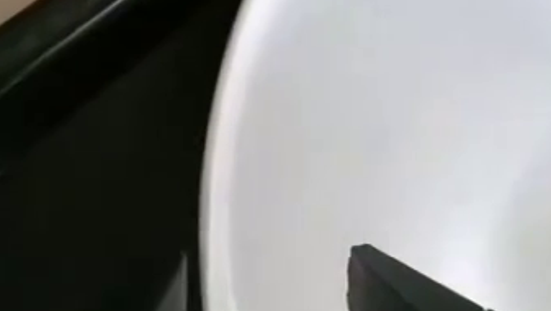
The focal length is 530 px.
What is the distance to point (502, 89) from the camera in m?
0.191

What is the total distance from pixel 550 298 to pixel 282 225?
0.417 ft

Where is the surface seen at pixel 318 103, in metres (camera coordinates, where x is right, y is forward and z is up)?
(0.011, 0.147, 0.014)

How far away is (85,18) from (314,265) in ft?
0.283

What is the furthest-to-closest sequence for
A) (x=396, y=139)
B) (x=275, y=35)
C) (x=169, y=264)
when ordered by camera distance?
(x=396, y=139), (x=275, y=35), (x=169, y=264)

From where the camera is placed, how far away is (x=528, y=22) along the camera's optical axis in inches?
7.79

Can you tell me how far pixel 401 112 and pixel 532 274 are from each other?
87mm

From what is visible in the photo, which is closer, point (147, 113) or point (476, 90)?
point (147, 113)

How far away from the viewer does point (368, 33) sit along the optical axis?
0.157 metres

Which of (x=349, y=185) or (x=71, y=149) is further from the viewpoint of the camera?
(x=349, y=185)

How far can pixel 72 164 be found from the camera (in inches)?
4.64

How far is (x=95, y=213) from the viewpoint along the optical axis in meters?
0.121

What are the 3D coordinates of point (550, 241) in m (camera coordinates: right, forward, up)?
(0.103, 0.207, -0.033)

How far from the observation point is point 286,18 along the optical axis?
141 mm

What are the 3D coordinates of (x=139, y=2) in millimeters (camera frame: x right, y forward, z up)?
(-28, 110, 31)

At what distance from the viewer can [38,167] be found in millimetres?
114

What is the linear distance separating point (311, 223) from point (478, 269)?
0.074 metres

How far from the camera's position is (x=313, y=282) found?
0.145 metres

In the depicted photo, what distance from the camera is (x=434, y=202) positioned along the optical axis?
17.3 cm

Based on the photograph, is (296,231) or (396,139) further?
(396,139)

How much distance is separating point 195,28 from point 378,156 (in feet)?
0.212

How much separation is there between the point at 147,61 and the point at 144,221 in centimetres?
3.9

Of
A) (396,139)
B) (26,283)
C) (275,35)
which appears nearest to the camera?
(26,283)
